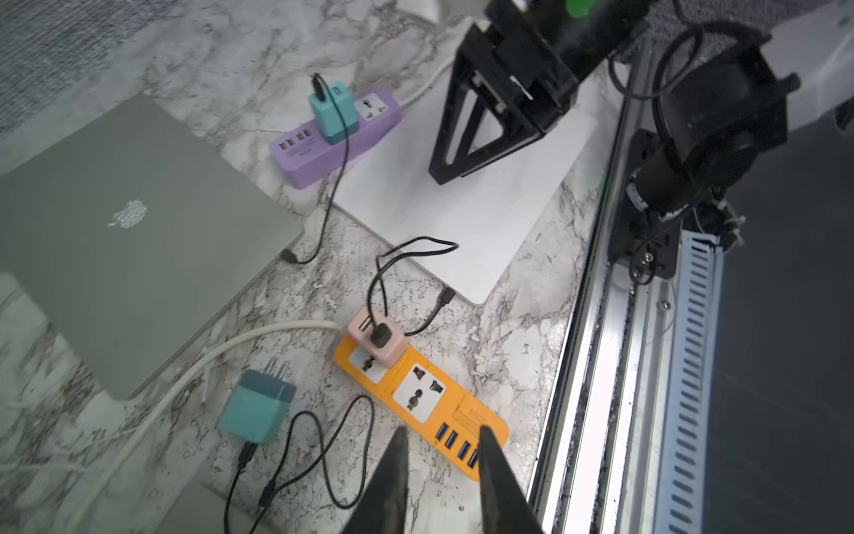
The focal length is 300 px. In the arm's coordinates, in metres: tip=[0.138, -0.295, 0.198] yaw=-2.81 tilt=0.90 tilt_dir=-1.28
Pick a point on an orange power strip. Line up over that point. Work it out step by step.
Orange power strip: at (415, 393)
Where the gripper would land: (424, 427)
Gap right in the image ≈ -0.008 m
Gap up in the image ≈ 0.023 m
Image right, in the arm's axes = (cos(yaw), sin(yaw)) = (cos(-2.81), sin(-2.81)) = (-0.946, -0.326)
Image up, in the arm's axes = (-sin(yaw), cos(yaw)) = (0.326, -0.946)
Move = gap right × image right + gap up × image up = -0.008 × (-0.946, -0.326) + 0.023 × (0.326, -0.946) = (0.015, -0.019) m
Goal = tip + move = (0.138, -0.295) + (0.015, -0.019) = (0.153, -0.314) m
Length of the move = √(0.015² + (-0.019)²) = 0.024 m
Lined up to begin with (within 0.02 m)? 0.024 ≥ 0.02, so no
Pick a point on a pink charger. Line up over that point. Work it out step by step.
Pink charger: at (392, 351)
Where the gripper would land: (424, 427)
Gap right in the image ≈ -0.025 m
Gap up in the image ≈ 0.048 m
Image right, in the arm's axes = (cos(yaw), sin(yaw)) = (cos(-2.81), sin(-2.81)) = (-0.946, -0.326)
Image up, in the arm's axes = (-sin(yaw), cos(yaw)) = (0.326, -0.946)
Move = gap right × image right + gap up × image up = -0.025 × (-0.946, -0.326) + 0.048 × (0.326, -0.946) = (0.039, -0.037) m
Goal = tip + move = (0.138, -0.295) + (0.039, -0.037) = (0.177, -0.332) m
Length of the move = √(0.039² + (-0.037)²) = 0.054 m
Lined up to begin with (within 0.02 m)? 0.054 ≥ 0.02, so no
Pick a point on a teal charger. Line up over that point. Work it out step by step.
Teal charger: at (333, 113)
Where the gripper would land: (424, 427)
Gap right in the image ≈ -0.101 m
Gap up in the image ≈ 0.280 m
Image right, in the arm's axes = (cos(yaw), sin(yaw)) = (cos(-2.81), sin(-2.81)) = (-0.946, -0.326)
Image up, in the arm's axes = (-sin(yaw), cos(yaw)) = (0.326, -0.946)
Move = gap right × image right + gap up × image up = -0.101 × (-0.946, -0.326) + 0.280 × (0.326, -0.946) = (0.187, -0.232) m
Goal = tip + move = (0.138, -0.295) + (0.187, -0.232) = (0.325, -0.527) m
Length of the move = √(0.187² + (-0.232)²) = 0.298 m
Lined up to begin with (within 0.02 m)? 0.298 ≥ 0.02, so no
